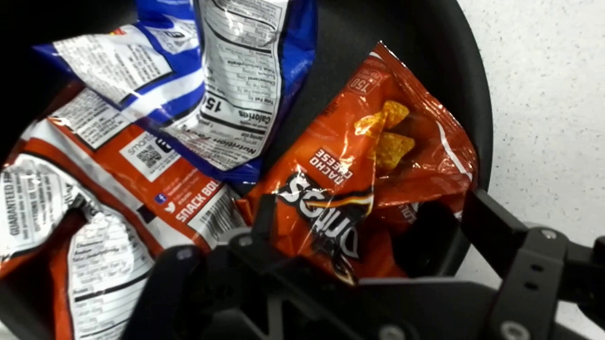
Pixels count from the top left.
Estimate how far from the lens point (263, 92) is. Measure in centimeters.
18.3 cm
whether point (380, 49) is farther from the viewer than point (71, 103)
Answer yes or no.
yes
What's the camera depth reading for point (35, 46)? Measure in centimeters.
16.1 cm
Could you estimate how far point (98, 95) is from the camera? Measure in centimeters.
18.8 cm
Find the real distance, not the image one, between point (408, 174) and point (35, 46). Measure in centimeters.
20.1 cm
